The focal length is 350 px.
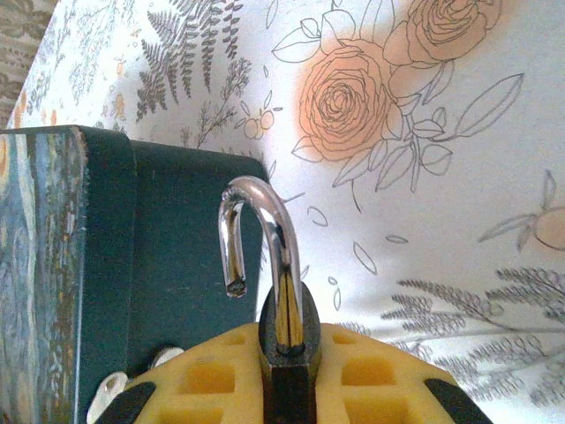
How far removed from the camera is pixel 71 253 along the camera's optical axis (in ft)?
0.336

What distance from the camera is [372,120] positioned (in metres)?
0.118

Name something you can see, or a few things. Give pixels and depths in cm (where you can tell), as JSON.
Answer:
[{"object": "dark padlock", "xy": [284, 322], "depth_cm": 7.7}, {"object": "silvery shackle", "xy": [265, 230]}]

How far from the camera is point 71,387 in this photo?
104 millimetres

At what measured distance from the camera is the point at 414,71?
0.108 m

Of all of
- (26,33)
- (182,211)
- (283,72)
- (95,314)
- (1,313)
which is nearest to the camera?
(95,314)

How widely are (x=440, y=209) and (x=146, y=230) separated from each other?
93 millimetres

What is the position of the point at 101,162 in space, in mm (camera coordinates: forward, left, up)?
(99, 53, 14)

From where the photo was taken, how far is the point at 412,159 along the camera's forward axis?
10.9 centimetres

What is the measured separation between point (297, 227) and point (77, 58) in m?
0.301

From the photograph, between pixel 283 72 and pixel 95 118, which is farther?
pixel 95 118

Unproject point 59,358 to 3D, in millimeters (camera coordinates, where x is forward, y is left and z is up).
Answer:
(112, 74, -48)

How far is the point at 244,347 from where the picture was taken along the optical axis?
7.7 centimetres

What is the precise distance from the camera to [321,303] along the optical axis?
13.3 cm

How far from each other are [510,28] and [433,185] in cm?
4.5

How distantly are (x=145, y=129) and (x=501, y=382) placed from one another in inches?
8.88

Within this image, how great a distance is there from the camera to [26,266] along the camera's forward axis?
5.40 inches
